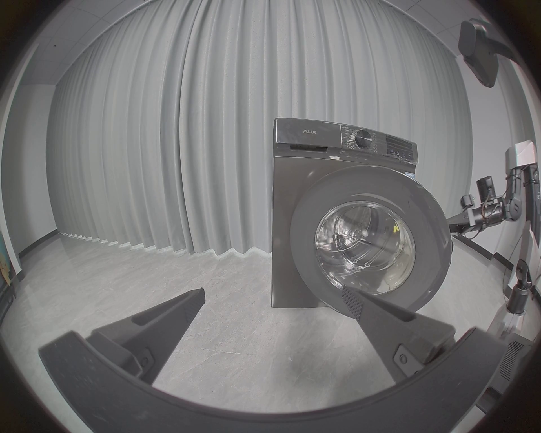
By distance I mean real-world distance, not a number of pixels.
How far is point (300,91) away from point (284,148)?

~0.712 meters

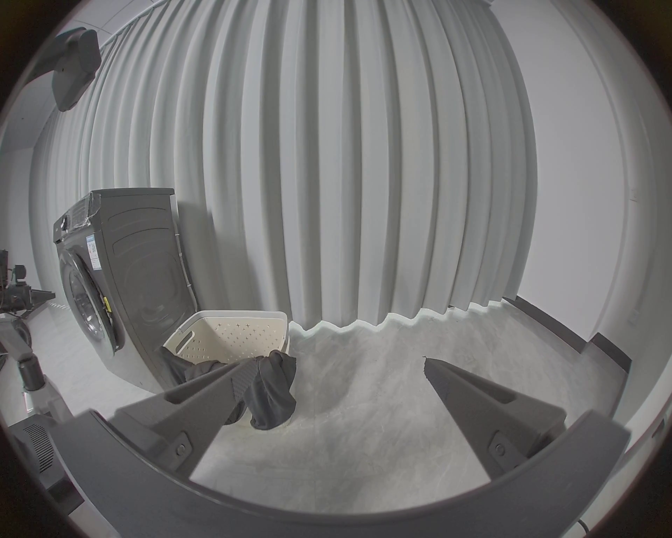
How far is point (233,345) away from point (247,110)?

~1.078 meters

